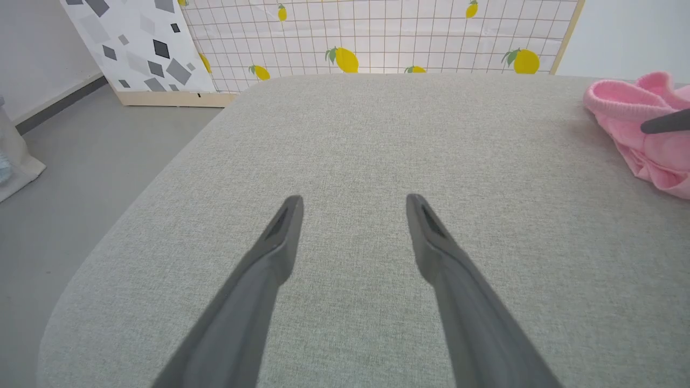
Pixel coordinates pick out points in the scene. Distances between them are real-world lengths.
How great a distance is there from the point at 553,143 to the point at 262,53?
966mm

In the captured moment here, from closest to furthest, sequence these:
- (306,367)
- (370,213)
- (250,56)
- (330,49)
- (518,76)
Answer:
(306,367)
(370,213)
(518,76)
(330,49)
(250,56)

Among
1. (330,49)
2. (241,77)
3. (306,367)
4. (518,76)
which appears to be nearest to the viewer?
(306,367)

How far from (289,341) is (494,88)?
398 mm

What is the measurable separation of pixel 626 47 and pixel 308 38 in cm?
112.9

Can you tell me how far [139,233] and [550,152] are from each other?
0.410 m

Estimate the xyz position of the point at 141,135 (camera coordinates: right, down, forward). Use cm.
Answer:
(-85.7, -19.8, 108.5)

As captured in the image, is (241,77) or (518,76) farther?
(241,77)

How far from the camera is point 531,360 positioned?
0.050 metres

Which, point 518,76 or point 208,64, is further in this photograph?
point 208,64

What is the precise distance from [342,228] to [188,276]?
129mm

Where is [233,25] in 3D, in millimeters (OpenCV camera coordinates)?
(-386, -549, 903)

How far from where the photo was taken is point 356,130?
1.020 feet

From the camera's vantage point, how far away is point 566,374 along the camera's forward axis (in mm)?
145

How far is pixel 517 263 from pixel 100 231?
3.273 ft

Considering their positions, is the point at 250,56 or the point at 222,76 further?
the point at 222,76

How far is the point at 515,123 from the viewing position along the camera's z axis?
0.295m

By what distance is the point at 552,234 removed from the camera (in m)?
0.197

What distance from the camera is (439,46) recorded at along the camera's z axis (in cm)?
83.8

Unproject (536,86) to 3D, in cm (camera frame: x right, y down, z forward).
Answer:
(27.4, -13.7, 36.7)

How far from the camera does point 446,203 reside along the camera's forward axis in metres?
0.224

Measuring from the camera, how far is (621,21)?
32.53 inches

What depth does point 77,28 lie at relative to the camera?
1.001 m
